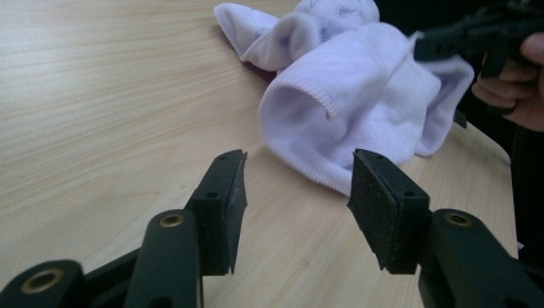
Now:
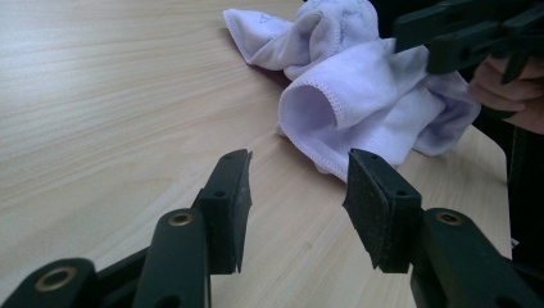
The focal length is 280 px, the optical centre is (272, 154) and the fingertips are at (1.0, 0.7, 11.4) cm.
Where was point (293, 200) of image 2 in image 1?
[289, 213]
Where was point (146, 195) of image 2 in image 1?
[131, 211]
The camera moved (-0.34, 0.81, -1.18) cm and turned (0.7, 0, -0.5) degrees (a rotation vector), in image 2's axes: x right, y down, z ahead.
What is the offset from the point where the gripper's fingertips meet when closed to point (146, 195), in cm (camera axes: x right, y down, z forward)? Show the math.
Match in image 1: (131, 211)
Lens distortion: small
Without the rotation = (131, 211) rotated by (-0.7, 0, 0.5) degrees = (130, 213)
Disparity in y = 213 − 195 = 18 px
Pixels from centre = 213 − 154 = 59 px
Depth = (focal length × move down − pixels from centre × move ahead) ÷ disparity = (280 × 0.81 − 59 × (-1.18)) ÷ 18 = (226.8 − (-69.62)) ÷ 18 = 296.42 ÷ 18 = 16.5 cm
Right of the camera = (x − centre x) × depth ÷ focal length = (146 − 272) × 16.5 ÷ 280 = -7.4 cm
Down from the camera = (y − centre y) × depth ÷ focal length = (195 − 154) × 16.5 ÷ 280 = 2.4 cm
From the fingertips = (right, down, depth) − fingertips = (-7.4, 2.4, 16.5) − (1.0, 0.7, 11.4) = (-8.4, 1.7, 5.1) cm
Between the fingers? no
